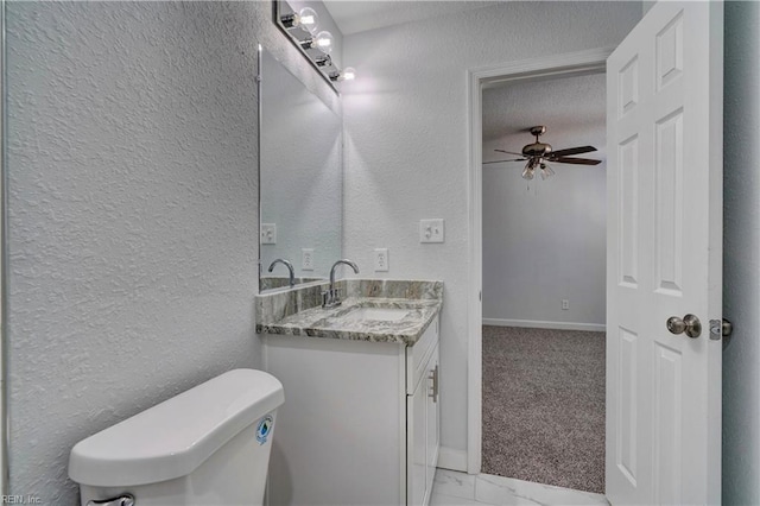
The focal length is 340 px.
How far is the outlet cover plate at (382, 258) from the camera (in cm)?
190.6
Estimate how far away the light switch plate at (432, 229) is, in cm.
181.5
